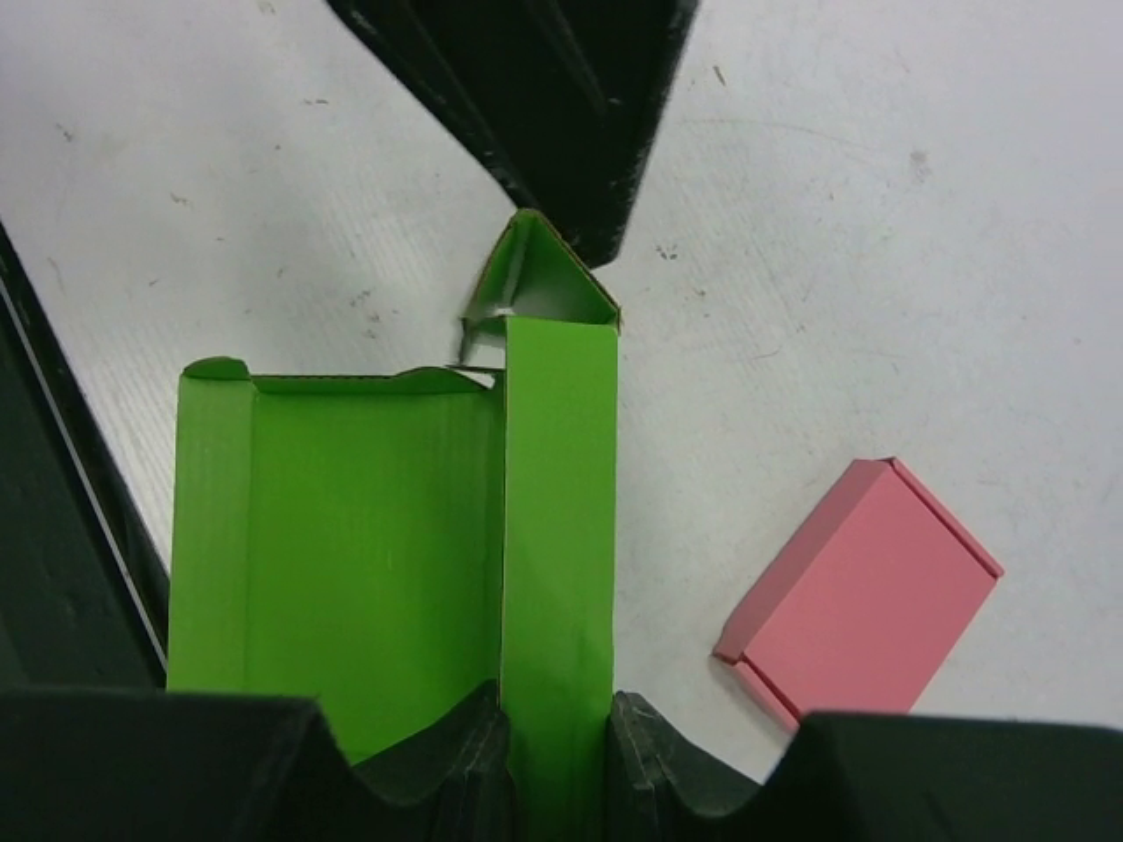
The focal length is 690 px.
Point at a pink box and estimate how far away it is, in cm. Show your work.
Position in the image: (860, 609)
Opposite edges: (776, 716), (943, 508)
Apparent size = √((943 − 776)² + (716 − 508)²) = 267 px
Physical size ≈ 12.5 cm
Depth = focal length × physical size / apparent size = 690 × 12.5 / 267 = 32.3 cm
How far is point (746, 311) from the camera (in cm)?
33.8
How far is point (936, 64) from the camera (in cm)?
38.3
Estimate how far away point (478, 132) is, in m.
0.117
